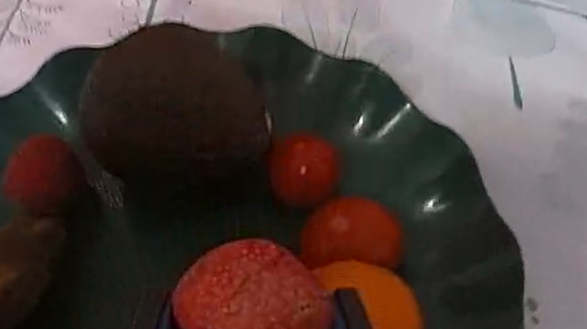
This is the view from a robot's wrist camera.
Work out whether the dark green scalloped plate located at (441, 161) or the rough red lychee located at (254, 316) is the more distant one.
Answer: The dark green scalloped plate
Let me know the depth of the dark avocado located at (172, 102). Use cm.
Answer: 18 centimeters
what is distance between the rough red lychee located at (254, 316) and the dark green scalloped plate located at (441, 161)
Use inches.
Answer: 5 inches
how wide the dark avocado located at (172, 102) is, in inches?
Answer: 3 inches
